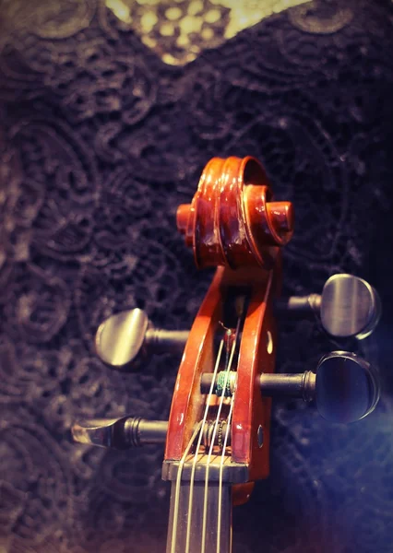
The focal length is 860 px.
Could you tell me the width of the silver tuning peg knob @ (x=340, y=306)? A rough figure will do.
Approx. 23 mm.
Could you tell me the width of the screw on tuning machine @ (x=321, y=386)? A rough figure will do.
Approx. 19 mm.
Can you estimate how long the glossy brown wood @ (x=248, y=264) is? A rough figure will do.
Approx. 120 mm.
